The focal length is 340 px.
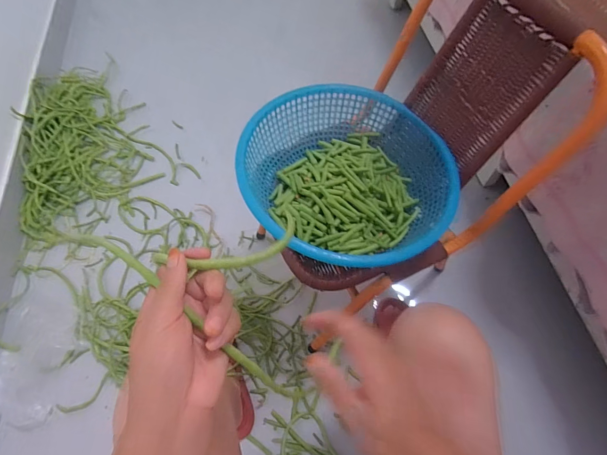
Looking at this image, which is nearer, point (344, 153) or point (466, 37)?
point (466, 37)

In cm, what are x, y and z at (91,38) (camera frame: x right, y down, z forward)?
(-90.1, -80.3, 145.0)

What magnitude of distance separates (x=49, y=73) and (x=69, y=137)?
327 mm

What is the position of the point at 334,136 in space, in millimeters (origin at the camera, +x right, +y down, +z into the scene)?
(60, -177, 667)

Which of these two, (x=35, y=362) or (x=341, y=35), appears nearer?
(x=35, y=362)

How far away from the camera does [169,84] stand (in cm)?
124.9

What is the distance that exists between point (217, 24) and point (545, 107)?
2.016 meters

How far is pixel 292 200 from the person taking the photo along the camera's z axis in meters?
0.575

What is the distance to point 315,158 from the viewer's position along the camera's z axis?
0.628 metres

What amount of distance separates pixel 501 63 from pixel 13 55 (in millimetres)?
1371

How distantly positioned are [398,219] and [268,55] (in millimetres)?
1785

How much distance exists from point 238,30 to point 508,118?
80.66 inches

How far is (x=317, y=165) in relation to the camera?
1.975 feet

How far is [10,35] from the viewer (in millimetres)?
1090

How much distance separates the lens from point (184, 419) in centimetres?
22.2

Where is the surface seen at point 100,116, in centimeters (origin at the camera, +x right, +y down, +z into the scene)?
(-66.6, -36.5, 112.2)

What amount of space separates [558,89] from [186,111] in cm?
102.2

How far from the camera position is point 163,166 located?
1049mm

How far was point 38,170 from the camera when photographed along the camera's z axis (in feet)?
3.251

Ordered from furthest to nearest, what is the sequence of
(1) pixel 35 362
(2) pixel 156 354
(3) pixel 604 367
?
(1) pixel 35 362
(3) pixel 604 367
(2) pixel 156 354

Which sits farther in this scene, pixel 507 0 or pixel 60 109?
pixel 60 109

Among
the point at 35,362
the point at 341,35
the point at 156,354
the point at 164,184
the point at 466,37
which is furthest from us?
the point at 341,35

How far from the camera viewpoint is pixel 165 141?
3.569 ft
